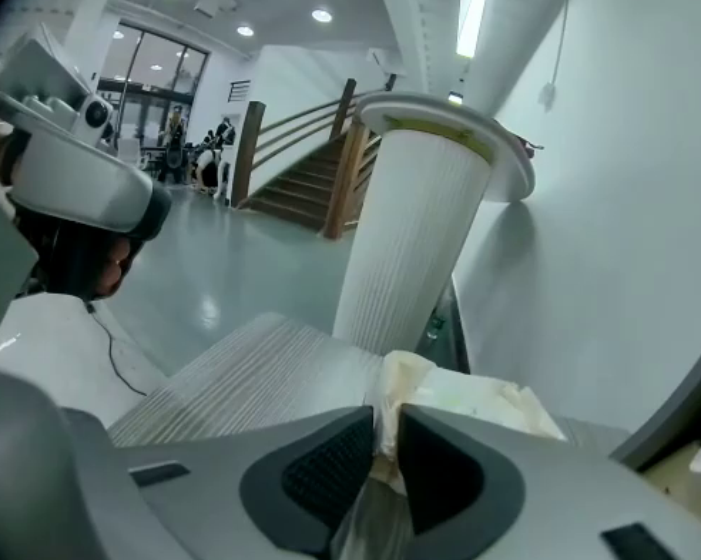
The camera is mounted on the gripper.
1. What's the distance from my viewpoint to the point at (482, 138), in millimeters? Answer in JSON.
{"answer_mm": 320}
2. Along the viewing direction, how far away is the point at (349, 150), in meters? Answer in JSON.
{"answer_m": 1.846}
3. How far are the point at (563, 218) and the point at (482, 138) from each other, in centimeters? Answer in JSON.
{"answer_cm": 35.4}
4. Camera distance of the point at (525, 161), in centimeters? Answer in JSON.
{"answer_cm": 34.6}
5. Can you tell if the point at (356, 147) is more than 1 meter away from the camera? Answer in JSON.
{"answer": true}
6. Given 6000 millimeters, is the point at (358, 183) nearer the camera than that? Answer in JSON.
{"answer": true}
